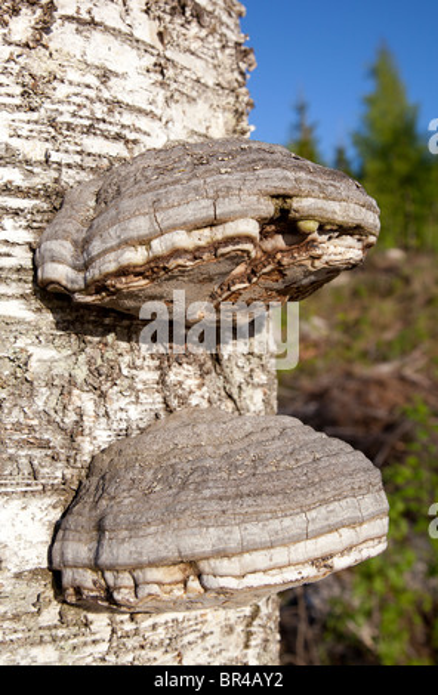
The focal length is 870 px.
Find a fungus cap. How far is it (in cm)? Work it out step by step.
Position in the image: (207, 226)
Endpoints: (39, 247), (376, 212)
Span in pixels = √((376 − 39)² + (247 − 212)²) = 339 px
True span ≈ 19.0 cm
Distance from the camera = focal length × true span ÷ span in pixels = 870 × 19.0 ÷ 339 = 48.8 cm
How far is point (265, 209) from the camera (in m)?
0.482
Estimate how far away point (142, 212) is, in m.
0.482
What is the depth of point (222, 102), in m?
0.521
